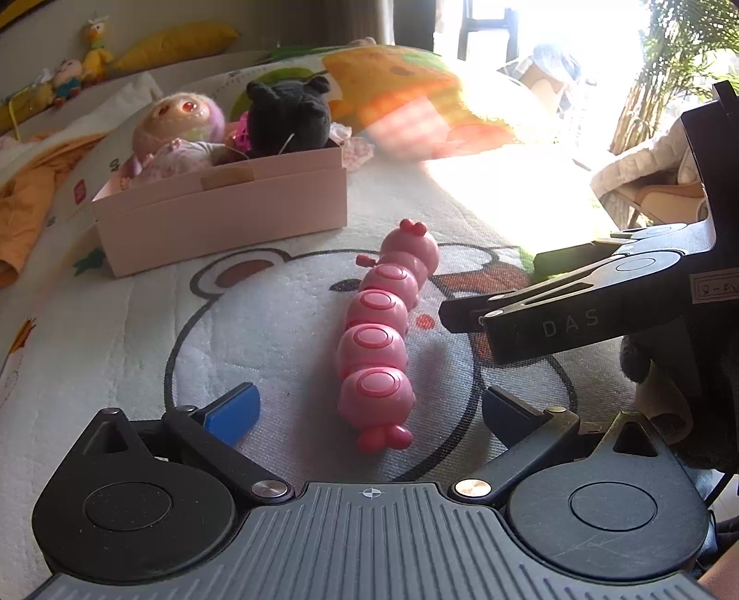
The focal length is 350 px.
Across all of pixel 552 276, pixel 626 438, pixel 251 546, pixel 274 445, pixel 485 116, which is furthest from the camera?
pixel 485 116

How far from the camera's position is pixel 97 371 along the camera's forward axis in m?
0.15

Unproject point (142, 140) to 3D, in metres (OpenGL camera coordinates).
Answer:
(-0.203, 0.147, -0.233)

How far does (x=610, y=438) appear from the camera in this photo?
2.70 inches

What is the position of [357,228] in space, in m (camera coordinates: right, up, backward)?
(-0.011, 0.064, -0.281)

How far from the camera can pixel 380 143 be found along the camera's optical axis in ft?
1.41

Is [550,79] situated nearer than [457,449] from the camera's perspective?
No

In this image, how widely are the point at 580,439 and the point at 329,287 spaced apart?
6.78 inches

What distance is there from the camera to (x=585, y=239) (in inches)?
11.35

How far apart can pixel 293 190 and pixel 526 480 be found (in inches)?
9.21

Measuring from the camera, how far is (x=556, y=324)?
11.0cm

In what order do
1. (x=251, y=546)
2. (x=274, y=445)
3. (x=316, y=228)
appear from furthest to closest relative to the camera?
(x=316, y=228) > (x=274, y=445) > (x=251, y=546)

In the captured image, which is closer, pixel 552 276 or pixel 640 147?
pixel 552 276

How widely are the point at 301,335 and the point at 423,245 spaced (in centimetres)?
8.8

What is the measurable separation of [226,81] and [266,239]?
0.45m

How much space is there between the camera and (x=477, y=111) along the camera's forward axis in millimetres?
428

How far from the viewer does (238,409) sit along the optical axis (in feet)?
0.37

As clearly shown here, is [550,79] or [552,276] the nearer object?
[552,276]

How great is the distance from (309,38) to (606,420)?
1445 millimetres

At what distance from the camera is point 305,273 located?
0.23m

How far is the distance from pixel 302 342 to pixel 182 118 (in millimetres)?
227

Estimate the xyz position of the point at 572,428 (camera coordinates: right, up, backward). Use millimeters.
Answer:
(55, -33, -78)

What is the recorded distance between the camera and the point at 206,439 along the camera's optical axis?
0.08 m
